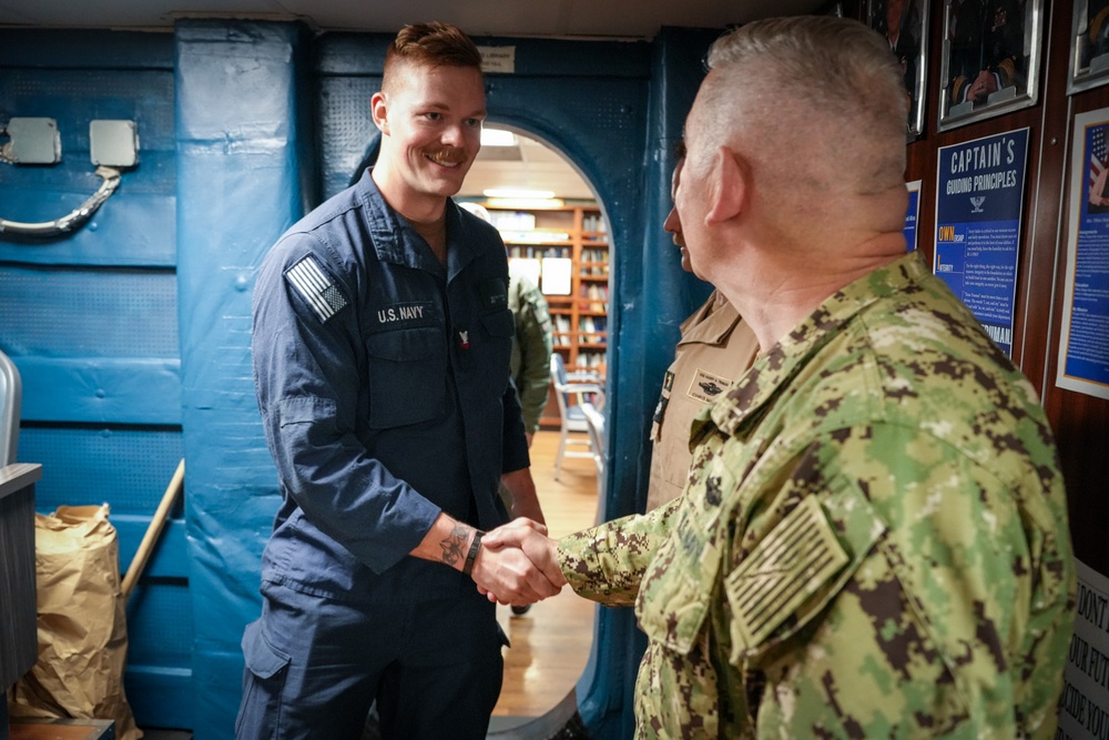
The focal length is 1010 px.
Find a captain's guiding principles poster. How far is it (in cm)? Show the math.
Position in the image: (982, 226)
Edge pixels: (982, 140), (1006, 353)
Span in the image = √((1006 - 982)² + (353 - 140)²) = 214 px
Actual span ≈ 40.5 cm
Distance = focal length × actual span / span in the image = 1010 × 40.5 / 214 = 191.1 cm
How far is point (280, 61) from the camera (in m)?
2.62
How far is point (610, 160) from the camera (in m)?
2.75
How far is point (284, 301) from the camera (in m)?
2.01
